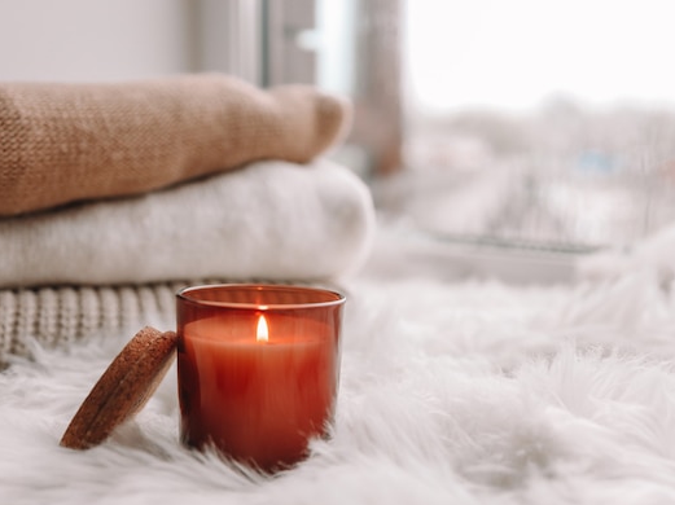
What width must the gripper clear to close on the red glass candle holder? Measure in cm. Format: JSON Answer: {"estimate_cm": 7.7}
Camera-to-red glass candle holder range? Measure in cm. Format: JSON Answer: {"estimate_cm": 51.2}
